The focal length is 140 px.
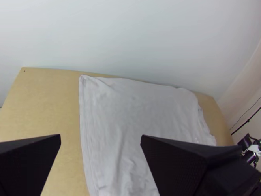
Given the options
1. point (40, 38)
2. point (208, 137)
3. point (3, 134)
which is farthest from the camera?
point (208, 137)

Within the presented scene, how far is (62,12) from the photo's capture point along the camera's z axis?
0.365m

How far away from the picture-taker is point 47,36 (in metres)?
0.411

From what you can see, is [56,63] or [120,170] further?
[56,63]

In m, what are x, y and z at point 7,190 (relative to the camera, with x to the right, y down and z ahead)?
(-0.049, 0.040, 0.029)

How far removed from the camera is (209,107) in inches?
31.12

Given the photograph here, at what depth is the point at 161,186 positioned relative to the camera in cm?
7.5

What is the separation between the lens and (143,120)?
50.8cm

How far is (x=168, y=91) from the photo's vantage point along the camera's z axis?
70.4 cm

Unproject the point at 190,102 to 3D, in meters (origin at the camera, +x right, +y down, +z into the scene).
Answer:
(0.347, 0.025, 0.723)

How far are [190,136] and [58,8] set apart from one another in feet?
2.374

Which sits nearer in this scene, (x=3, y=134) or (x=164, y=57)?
(x=3, y=134)

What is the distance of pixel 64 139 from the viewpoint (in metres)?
0.349

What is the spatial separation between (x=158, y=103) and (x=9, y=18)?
722mm

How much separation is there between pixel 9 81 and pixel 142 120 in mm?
679

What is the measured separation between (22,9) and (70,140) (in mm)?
499

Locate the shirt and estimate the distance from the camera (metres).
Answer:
[133,125], 0.477 metres

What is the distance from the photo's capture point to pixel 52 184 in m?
0.252
